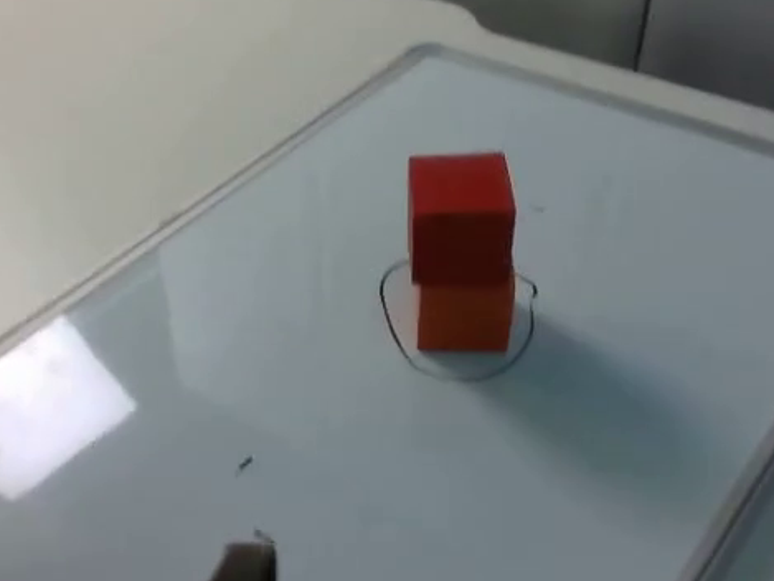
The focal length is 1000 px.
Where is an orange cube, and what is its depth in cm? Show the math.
Location: (461, 319)
Endpoints: (419, 316), (513, 314)
Size in pixels = sqrt((513 - 419)^2 + (316 - 314)^2) = 94 px
Real size ≈ 4.9 cm
Depth = focal length * real size / size in pixels = 1000 * 4.9 / 94 = 52.1 cm
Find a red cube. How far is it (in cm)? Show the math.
Location: (461, 202)
Endpoints: (462, 155), (462, 284)
Size in pixels = 284 - 155 = 129 px
Real size ≈ 6.5 cm
Depth = focal length * real size / size in pixels = 1000 * 6.5 / 129 = 50.4 cm
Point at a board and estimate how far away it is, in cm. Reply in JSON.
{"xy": [494, 542], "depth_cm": 45.9}
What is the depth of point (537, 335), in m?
0.554
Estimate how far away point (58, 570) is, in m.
0.461
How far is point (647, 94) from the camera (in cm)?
73.6
